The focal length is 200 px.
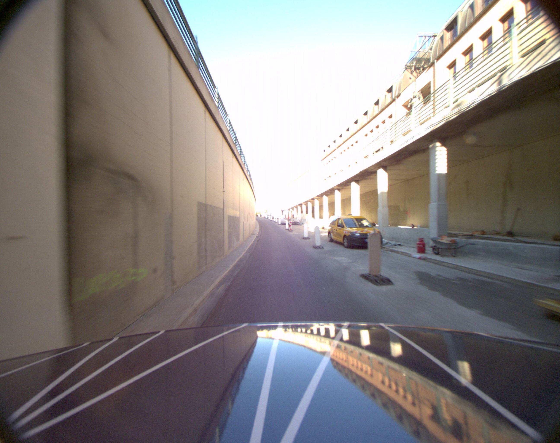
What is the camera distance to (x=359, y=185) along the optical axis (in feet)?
62.1

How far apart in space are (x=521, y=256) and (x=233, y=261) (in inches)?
352

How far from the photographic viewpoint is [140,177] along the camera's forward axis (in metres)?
3.10

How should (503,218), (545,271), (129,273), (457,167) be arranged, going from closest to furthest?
(129,273) < (545,271) < (503,218) < (457,167)

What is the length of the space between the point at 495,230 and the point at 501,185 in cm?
233

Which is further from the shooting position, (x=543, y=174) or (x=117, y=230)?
(x=543, y=174)

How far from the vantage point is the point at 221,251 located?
7671 mm

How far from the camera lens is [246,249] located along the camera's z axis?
11.1 meters

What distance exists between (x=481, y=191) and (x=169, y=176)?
15.1m

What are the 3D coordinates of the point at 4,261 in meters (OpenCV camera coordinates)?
(-2.21, 0.30, 1.57)

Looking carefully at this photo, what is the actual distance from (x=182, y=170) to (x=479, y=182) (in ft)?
48.7

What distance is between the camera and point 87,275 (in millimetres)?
2224

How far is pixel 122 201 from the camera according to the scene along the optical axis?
2.73 metres

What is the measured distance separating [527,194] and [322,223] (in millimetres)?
17718

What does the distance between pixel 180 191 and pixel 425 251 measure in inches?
350

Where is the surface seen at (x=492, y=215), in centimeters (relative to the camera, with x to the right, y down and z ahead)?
(1114, -41, 1037)

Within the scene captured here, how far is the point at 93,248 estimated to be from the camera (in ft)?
7.52

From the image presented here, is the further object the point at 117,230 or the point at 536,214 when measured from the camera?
the point at 536,214

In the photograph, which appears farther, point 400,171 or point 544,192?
point 400,171

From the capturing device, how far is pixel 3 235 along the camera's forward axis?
1.57 metres

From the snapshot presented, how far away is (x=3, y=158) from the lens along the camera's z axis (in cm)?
157

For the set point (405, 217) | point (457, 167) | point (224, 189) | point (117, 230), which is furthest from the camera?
point (405, 217)

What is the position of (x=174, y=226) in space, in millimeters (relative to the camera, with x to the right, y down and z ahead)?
(-2225, 61, 4113)
